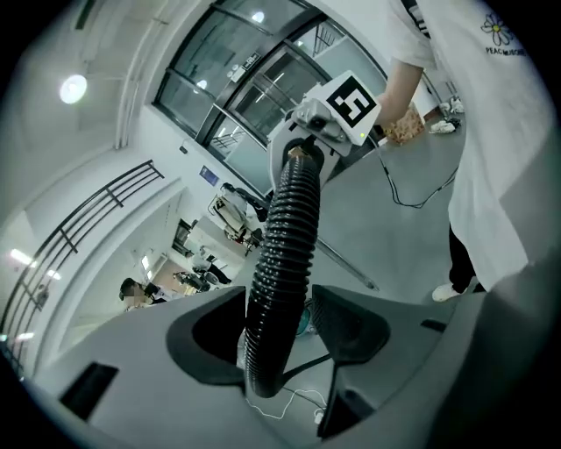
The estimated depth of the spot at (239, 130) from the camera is 2.4 m.
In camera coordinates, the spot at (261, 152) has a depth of 2.6 m.
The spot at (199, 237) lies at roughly 3.5 m from the camera.
